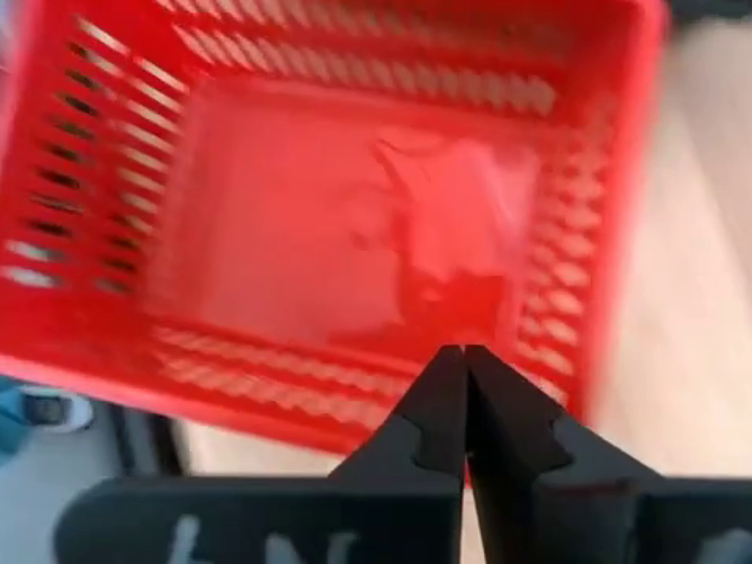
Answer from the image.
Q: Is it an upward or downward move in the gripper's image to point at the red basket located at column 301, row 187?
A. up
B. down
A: A
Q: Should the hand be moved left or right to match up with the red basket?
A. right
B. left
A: B
